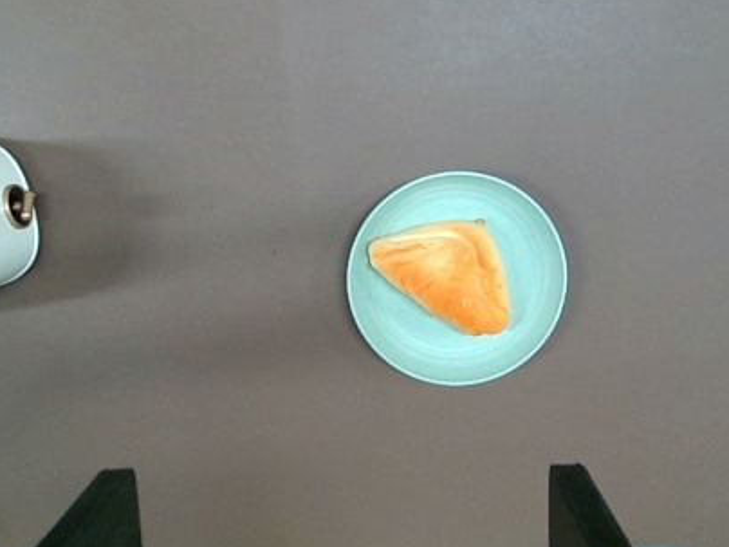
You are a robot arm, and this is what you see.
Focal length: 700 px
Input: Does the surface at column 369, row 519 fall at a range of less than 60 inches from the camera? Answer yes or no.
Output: yes
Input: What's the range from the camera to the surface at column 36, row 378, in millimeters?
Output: 695 millimeters
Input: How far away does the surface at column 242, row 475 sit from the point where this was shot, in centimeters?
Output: 71.0 centimeters
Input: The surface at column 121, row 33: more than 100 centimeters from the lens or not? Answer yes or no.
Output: no
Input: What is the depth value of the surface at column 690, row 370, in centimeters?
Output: 66.7 centimeters
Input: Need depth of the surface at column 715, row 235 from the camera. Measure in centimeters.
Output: 63.5 centimeters
